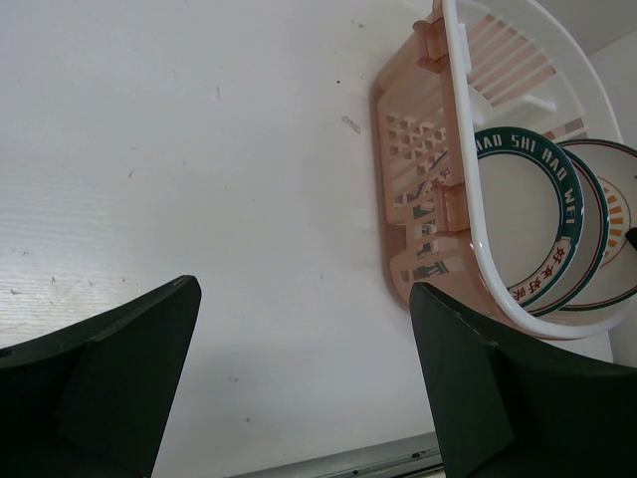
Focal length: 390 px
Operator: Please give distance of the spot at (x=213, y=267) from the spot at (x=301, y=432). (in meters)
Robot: Close to 0.184 meters.
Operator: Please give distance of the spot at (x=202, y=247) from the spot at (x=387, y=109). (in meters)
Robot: Close to 0.287 meters.
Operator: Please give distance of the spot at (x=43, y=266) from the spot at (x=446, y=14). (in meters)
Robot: Close to 0.426 meters.
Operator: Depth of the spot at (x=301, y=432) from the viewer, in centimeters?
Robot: 38.4 centimeters.
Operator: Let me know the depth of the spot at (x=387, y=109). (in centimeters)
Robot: Estimated at 49.0 centimeters.
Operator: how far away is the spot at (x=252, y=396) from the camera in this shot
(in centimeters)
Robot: The spot at (x=252, y=396) sits about 36.8 centimeters away.
